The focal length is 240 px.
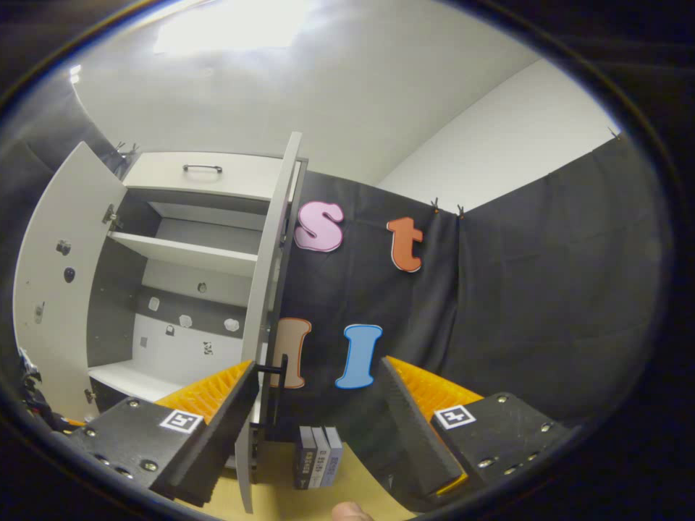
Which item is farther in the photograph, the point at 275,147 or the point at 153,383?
the point at 275,147

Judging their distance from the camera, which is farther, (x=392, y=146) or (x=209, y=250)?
(x=392, y=146)

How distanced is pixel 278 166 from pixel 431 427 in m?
0.644

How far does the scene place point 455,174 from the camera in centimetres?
138.6

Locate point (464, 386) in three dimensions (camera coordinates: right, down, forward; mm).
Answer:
(489, 558, 722)

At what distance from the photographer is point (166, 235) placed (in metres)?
0.653

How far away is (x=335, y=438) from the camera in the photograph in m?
0.473

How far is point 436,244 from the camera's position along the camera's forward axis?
3.420ft

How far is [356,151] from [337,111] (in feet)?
1.873

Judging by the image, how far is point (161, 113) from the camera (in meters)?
1.218

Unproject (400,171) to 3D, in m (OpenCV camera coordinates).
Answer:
(0.558, -1.009, 2.161)

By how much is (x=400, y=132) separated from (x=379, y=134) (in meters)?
0.198

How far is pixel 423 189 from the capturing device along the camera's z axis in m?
1.695

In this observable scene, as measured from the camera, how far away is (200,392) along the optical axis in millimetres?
85

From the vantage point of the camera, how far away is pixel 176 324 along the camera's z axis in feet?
2.027

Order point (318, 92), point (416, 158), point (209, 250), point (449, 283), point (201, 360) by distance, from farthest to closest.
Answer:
point (416, 158)
point (318, 92)
point (449, 283)
point (201, 360)
point (209, 250)

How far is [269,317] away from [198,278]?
0.444 meters

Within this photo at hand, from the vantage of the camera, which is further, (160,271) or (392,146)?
(392,146)

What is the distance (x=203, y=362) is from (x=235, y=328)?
19.2cm

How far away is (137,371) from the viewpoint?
48.0cm

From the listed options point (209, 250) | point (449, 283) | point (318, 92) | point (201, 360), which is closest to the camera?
point (209, 250)

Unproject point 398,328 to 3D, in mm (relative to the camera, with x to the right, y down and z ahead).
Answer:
(211, 304, 890)

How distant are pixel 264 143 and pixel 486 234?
2.117 meters
